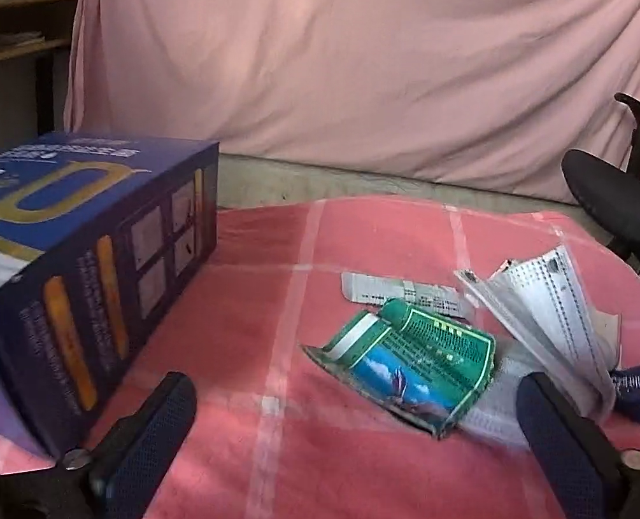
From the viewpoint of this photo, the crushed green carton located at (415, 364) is 16 cm away.
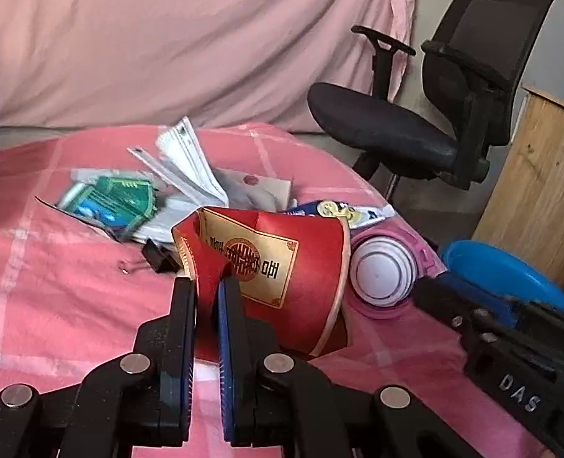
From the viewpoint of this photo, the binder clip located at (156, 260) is 22 cm away.
